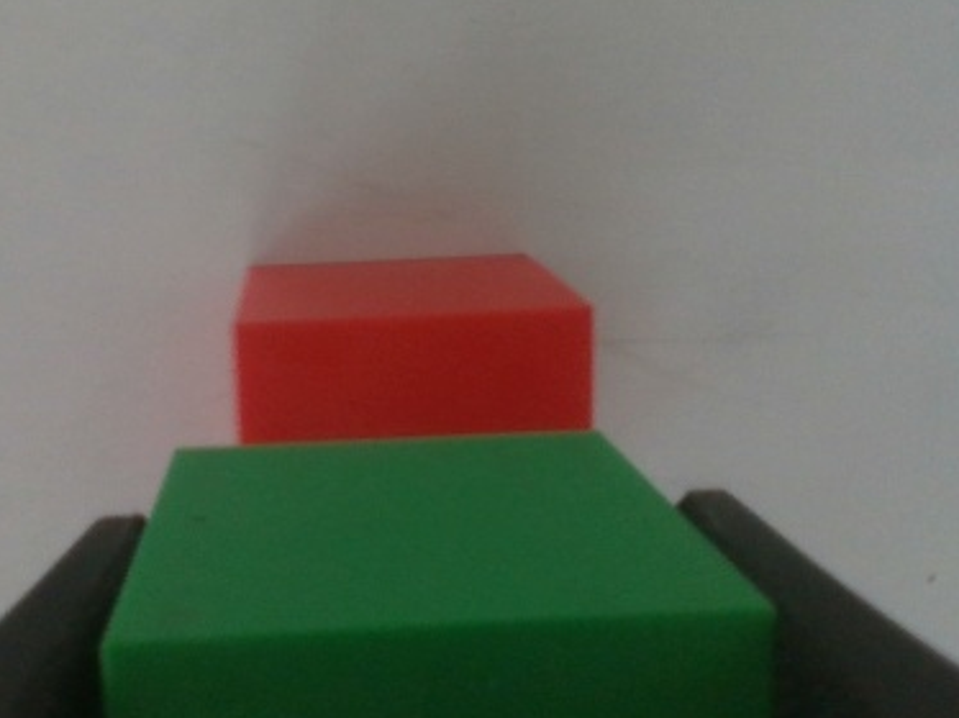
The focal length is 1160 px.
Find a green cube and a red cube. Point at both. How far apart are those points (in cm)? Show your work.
Green cube: pixel (437, 598), depth ≈ 9.4 cm
Red cube: pixel (432, 344), depth ≈ 16.7 cm
Difference across the image ≈ 1.8 cm
Depth difference = 16.7 − 9.4 = 7.3 cm
Distance = √(difference across the image² + depth difference²) = √(1.8² + 7.3²) = 7.5 cm
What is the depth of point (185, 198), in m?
0.20
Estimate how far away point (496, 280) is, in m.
0.19
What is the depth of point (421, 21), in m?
0.20
